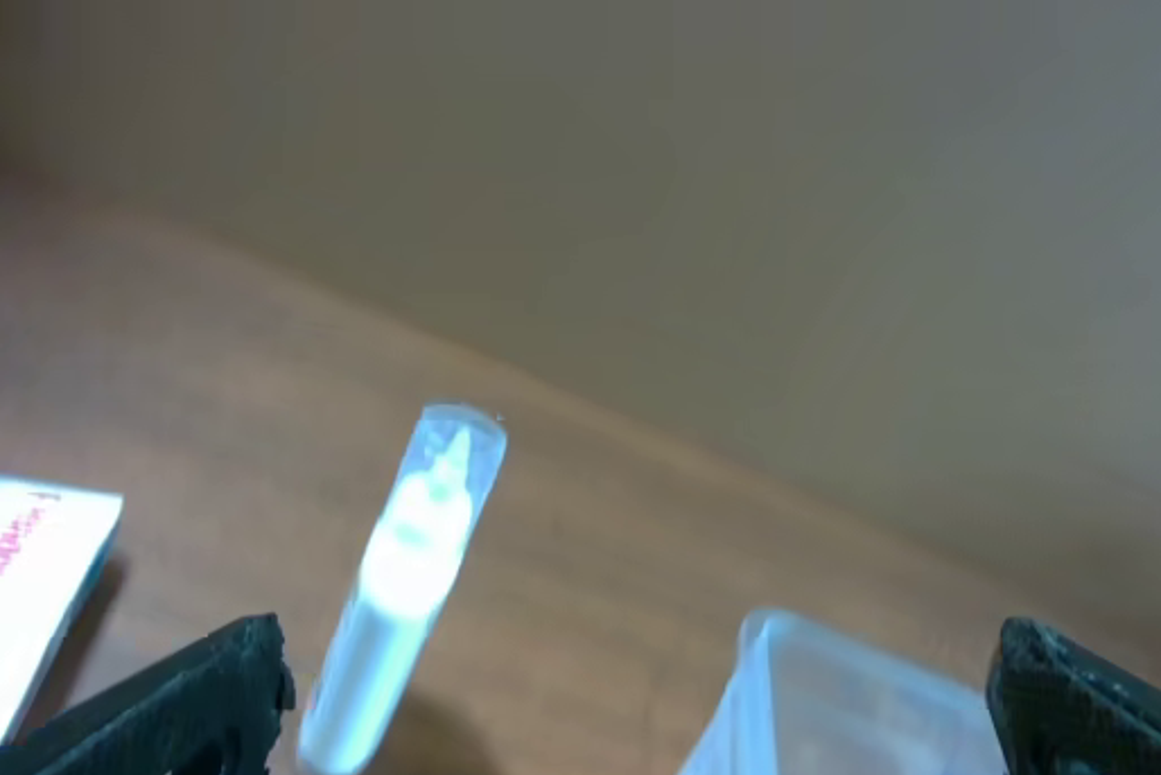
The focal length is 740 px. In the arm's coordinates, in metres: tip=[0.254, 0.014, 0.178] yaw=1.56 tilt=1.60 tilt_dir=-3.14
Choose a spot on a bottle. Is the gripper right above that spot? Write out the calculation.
Bottle: pixel (457, 439)
Where the gripper would land: below the picture
Offset right in the picture ≈ -0.038 m
Offset up in the picture ≈ 0.141 m
Picture right, in the arm's axes = (cos(yaw), sin(yaw)) = (cos(1.56), sin(1.56)) = (0.011, 1.000)
Picture up, in the arm's axes = (-sin(yaw), cos(yaw)) = (-1.000, 0.011)
Move = offset right * picture right + offset up * picture up = -0.038 * (0.011, 1.000) + 0.141 * (-1.000, 0.011) = (-0.141, -0.036) m
Target = tip + move = (0.254, 0.014) + (-0.141, -0.036) = (0.113, -0.022) m
Distance to move = sqrt((-0.141)^2 + (-0.036)^2) = 0.146 m
Lined up (within 0.02 m)? 0.146 >= 0.02, so no
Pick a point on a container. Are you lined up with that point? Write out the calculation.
Container: pixel (845, 724)
Where the gripper would land: below the picture
Offset right in the picture ≈ 0.151 m
Offset up in the picture ≈ 0.148 m
Picture right, in the arm's axes = (cos(yaw), sin(yaw)) = (cos(1.56), sin(1.56)) = (0.011, 1.000)
Picture up, in the arm's axes = (-sin(yaw), cos(yaw)) = (-1.000, 0.011)
Move = offset right * picture right + offset up * picture up = 0.151 * (0.011, 1.000) + 0.148 * (-1.000, 0.011) = (-0.146, 0.153) m
Target = tip + move = (0.254, 0.014) + (-0.146, 0.153) = (0.108, 0.167) m
Distance to move = sqrt((-0.146)^2 + 0.153^2) = 0.211 m
Lined up (within 0.02 m)? 0.211 >= 0.02, so no
